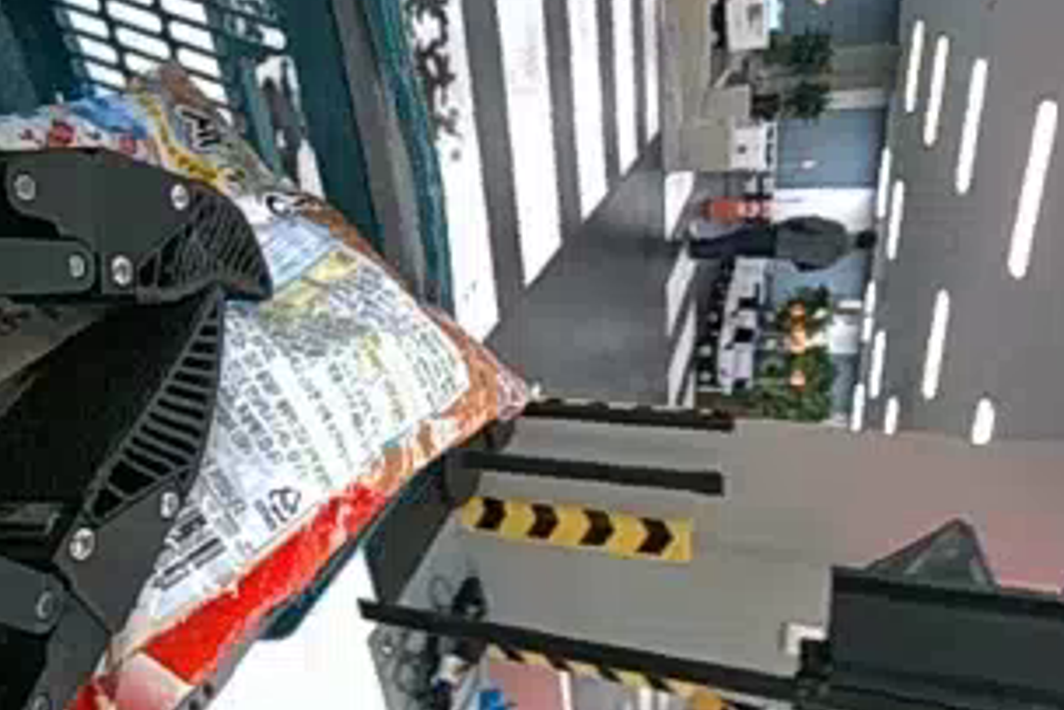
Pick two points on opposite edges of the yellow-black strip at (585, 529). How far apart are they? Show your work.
Real size ~ 78.3 cm
Endpoints: (463, 514), (692, 543)
Size in the image = sqrt((692 - 463)**2 + (543 - 514)**2) = 231 px
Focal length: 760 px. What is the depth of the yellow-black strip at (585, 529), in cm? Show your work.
Distance from the camera = focal length * real size / size in the image = 760 * 78.3 / 231 = 257.6 cm
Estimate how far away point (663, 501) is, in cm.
256.3
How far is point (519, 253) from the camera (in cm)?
303.4
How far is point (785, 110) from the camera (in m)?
12.23
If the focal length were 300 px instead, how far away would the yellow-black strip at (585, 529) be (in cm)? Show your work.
Distance from the camera = focal length * real size / size in the image = 300 * 78.3 / 231 = 101.7 cm
